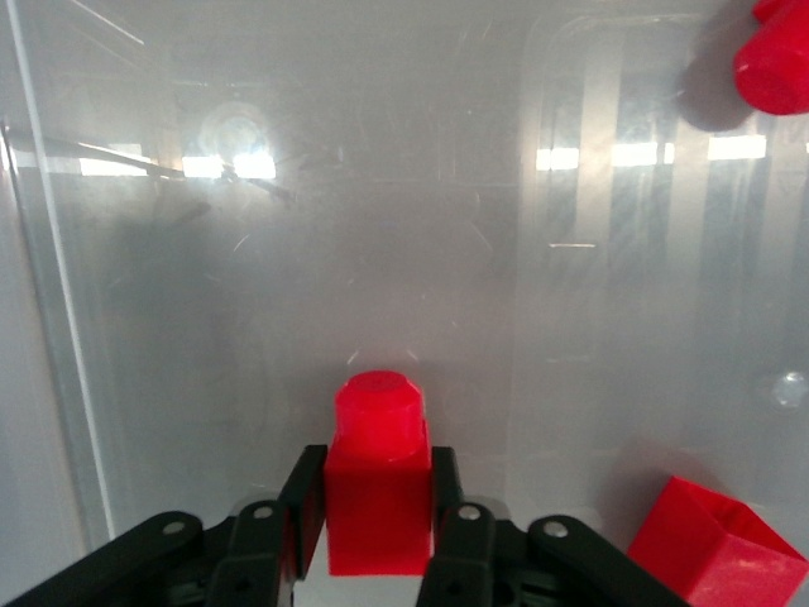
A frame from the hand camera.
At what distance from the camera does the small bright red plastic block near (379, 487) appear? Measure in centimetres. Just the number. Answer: 13.8
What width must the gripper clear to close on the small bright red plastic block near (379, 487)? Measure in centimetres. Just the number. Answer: 3.0
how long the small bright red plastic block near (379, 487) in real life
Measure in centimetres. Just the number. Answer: 5.9
